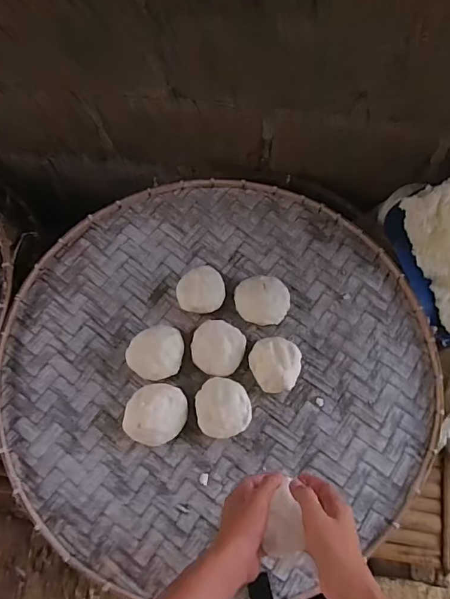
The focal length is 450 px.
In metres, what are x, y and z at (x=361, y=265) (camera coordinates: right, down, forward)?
(0.254, -0.063, 0.830)

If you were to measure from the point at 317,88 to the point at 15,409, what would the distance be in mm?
701

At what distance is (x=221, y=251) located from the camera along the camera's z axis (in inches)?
33.56

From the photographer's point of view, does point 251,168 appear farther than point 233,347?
Yes

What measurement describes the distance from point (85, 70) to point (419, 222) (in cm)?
62.4

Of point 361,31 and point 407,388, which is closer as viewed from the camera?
point 361,31

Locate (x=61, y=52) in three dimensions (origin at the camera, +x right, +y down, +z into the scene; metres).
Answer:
(-0.258, -0.391, 0.732)

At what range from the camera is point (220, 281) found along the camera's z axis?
0.793m

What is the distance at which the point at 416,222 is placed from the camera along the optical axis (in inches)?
31.59

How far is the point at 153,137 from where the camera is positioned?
0.897m

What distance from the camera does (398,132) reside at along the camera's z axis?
31.23 inches

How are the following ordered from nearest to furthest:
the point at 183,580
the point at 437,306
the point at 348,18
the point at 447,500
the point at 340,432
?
1. the point at 183,580
2. the point at 348,18
3. the point at 340,432
4. the point at 437,306
5. the point at 447,500

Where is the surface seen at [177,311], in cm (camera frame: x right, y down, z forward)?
(-8.4, 2.2, 80.3)

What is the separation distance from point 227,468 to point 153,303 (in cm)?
31.0

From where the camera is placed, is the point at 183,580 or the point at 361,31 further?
the point at 361,31

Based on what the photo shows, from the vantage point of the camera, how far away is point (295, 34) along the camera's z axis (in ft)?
2.161

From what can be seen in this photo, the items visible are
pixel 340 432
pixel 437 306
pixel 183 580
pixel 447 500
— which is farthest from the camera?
pixel 447 500

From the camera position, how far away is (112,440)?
2.300 feet

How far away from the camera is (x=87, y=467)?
0.684 m

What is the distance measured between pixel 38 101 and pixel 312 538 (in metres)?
0.825

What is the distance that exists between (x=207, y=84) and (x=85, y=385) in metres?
0.537

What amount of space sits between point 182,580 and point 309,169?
2.500 ft

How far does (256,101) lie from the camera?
778 millimetres
